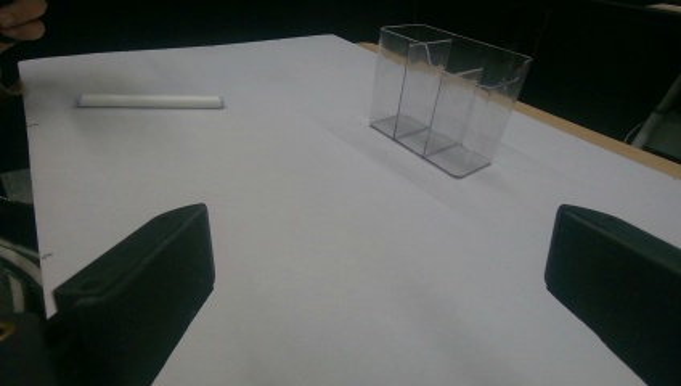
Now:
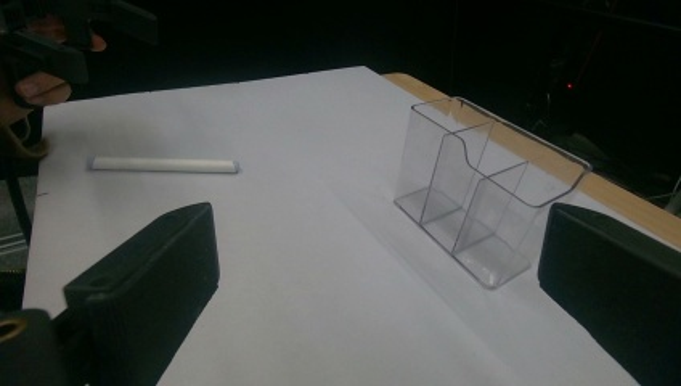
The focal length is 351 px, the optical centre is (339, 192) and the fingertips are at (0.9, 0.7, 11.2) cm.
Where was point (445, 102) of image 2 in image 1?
[409, 28]
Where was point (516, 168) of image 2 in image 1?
[474, 70]
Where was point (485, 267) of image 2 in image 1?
[453, 165]
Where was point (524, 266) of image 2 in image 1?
[485, 163]
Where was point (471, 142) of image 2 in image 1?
[434, 53]
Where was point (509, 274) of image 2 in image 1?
[474, 168]
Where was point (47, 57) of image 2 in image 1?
out of view
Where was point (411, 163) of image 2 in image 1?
[383, 85]
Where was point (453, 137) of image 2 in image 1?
[418, 45]
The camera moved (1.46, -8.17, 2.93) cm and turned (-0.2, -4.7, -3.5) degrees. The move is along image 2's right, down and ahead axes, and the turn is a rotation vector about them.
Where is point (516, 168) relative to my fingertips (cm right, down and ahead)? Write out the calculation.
In image 1: (474, 70)
Lens distortion: small
Corrected for the turn = (474, 70) rotated by (0.2, 4.7, 3.5) degrees = (516, 74)
Disparity in y = 74 - 168 = -94 px
Pixels from centre = 74 - 192 = -118 px
Depth = (focal length · move down - pixels from centre · move ahead) / disparity = (351 · (-8.17) - (-118) · 2.93) / (-94) = (-2867.67 - (-345.74)) / (-94) = -2521.93 / (-94) = 26.8 cm
Right of the camera = (x - centre x) · depth / focal length = (516 - 339) · 26.8 / 351 = 13.5 cm
Down from the camera = (y - centre y) · depth / focal length = (168 - 192) · 26.8 / 351 = -1.8 cm
From the fingertips = (right, down, depth) - fingertips = (13.5, -1.8, 26.8) - (0.9, 0.7, 11.2) = (12.6, -2.5, 15.6) cm
Between the fingers? no
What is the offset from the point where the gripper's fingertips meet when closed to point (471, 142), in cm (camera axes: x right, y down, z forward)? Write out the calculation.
In image 1: (434, 53)
Lens distortion: small
Corrected for the turn = (434, 53) rotated by (0.2, 4.7, 3.5) degrees = (475, 55)
Disparity in y = 55 - 142 = -87 px
Pixels from centre = 55 - 192 = -137 px
Depth = (focal length · move down - pixels from centre · move ahead) / disparity = (351 · (-8.17) - (-137) · 2.93) / (-87) = (-2867.67 - (-401.41)) / (-87) = -2466.26 / (-87) = 28.3 cm
Right of the camera = (x - centre x) · depth / focal length = (471 - 339) · 28.3 / 351 = 10.6 cm
Down from the camera = (y - centre y) · depth / focal length = (142 - 192) · 28.3 / 351 = -4.0 cm
From the fingertips = (right, down, depth) - fingertips = (10.6, -4.0, 28.3) - (0.9, 0.7, 11.2) = (9.7, -4.7, 17.1) cm
Between the fingers? no
